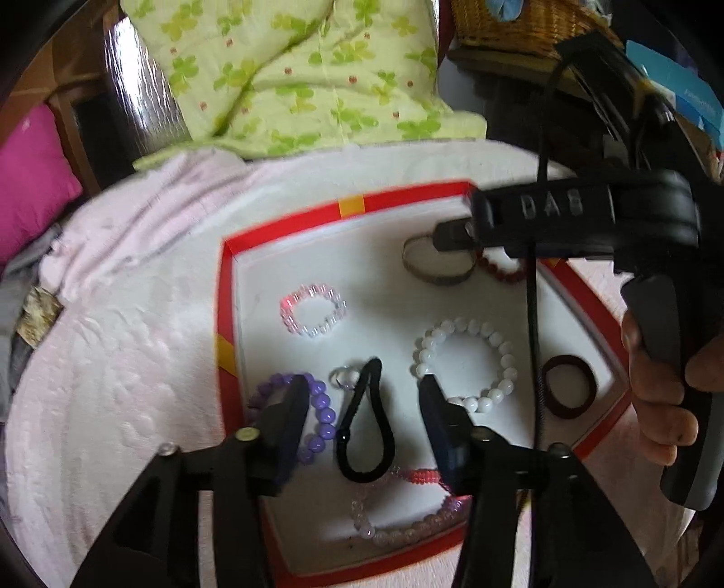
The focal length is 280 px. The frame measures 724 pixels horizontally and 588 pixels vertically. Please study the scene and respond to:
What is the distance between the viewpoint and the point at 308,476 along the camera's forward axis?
12.9cm

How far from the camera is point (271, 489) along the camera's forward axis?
6.2 cm

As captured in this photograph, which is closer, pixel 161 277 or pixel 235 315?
pixel 235 315

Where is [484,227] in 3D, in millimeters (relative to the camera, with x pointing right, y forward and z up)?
(44, 91, 30)

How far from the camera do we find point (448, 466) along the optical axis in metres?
0.071

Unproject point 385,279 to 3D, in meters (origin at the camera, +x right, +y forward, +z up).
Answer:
(0.018, 0.212, 0.024)

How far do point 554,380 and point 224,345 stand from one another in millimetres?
219

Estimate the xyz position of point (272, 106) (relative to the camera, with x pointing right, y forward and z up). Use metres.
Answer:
(-0.213, 0.508, 0.488)

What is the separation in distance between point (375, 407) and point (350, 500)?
54mm

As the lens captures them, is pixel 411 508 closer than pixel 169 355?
Yes

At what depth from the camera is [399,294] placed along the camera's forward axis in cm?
20.2

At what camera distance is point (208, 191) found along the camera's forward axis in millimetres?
343

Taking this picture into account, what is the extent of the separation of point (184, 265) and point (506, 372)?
1.064 ft

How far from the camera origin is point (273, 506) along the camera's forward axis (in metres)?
0.117

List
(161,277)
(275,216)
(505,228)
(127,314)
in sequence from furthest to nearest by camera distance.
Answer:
(275,216)
(161,277)
(127,314)
(505,228)

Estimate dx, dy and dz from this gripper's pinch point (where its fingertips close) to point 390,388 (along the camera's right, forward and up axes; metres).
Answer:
(0.017, 0.028, -0.011)

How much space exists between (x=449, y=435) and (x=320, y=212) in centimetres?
22.3

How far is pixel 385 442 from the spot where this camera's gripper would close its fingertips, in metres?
0.037

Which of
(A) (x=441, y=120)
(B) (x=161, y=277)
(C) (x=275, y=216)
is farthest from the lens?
(A) (x=441, y=120)

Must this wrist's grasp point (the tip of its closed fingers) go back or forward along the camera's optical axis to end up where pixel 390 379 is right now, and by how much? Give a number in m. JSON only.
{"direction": "forward", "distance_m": 0.031}

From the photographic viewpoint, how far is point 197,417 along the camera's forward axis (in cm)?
15.7

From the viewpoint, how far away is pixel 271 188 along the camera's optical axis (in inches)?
14.50

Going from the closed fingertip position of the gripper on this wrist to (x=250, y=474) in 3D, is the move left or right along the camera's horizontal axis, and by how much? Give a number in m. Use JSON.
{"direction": "left", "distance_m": 0.030}

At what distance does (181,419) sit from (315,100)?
670 millimetres

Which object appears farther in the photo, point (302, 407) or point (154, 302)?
point (154, 302)

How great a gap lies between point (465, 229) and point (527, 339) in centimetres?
9.6

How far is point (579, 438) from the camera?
0.123m
